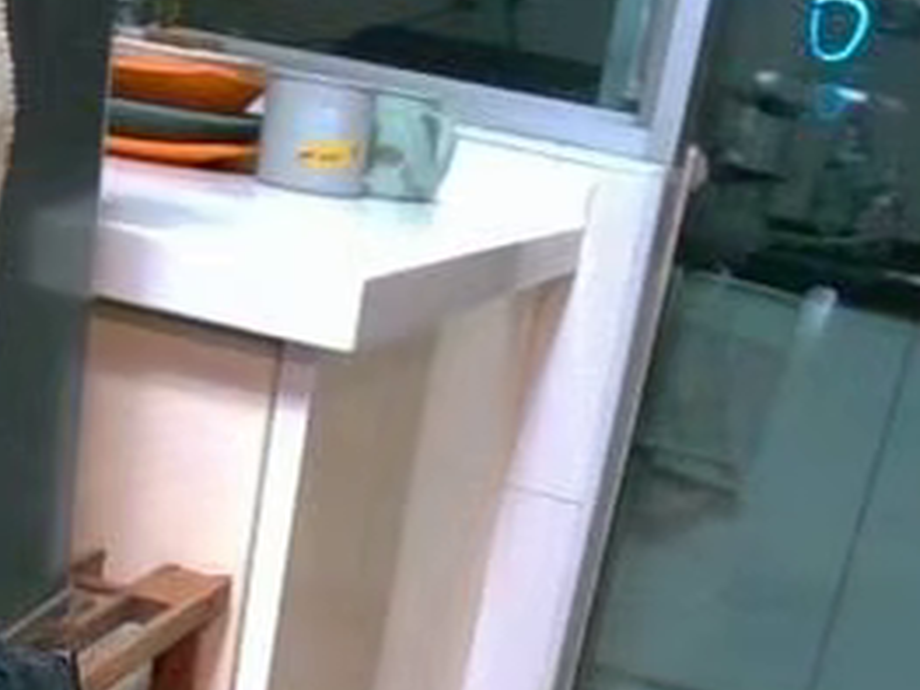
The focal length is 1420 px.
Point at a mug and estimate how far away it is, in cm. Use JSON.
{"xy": [348, 138], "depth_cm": 96.9}
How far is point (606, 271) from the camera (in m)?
1.076
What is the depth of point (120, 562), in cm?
71.2
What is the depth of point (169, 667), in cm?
70.1
